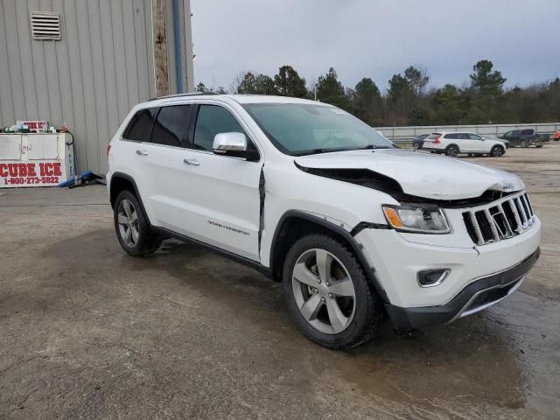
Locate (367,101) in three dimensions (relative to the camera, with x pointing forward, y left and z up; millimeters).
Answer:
(74938, -13956, 17322)

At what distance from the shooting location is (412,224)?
266 centimetres

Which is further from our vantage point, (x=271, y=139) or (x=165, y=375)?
(x=271, y=139)

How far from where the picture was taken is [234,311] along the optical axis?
387 cm

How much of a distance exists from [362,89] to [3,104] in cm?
6846

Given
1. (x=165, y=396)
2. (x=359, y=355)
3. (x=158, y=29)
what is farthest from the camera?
(x=158, y=29)

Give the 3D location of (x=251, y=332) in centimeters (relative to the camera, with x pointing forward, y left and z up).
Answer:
(347, 21, -91)

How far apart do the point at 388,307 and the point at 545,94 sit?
7910cm

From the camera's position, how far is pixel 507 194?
3080 mm

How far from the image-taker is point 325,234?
3.05m

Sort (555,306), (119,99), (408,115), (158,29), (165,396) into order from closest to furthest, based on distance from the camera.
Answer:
1. (165,396)
2. (555,306)
3. (158,29)
4. (119,99)
5. (408,115)

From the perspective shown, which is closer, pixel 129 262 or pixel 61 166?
pixel 129 262

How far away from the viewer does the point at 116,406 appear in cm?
254

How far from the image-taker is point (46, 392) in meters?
2.66

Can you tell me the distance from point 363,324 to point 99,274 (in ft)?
10.1

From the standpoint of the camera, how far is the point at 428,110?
230ft

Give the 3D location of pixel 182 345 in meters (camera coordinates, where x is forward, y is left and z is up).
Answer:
(3.25, 0.68, -0.94)

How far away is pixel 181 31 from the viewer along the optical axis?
41.4 feet

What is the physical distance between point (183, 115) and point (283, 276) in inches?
78.7

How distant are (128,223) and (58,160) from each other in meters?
7.61

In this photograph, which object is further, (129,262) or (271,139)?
(129,262)

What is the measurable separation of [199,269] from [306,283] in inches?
81.3

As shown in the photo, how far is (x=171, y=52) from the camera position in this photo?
1266 cm
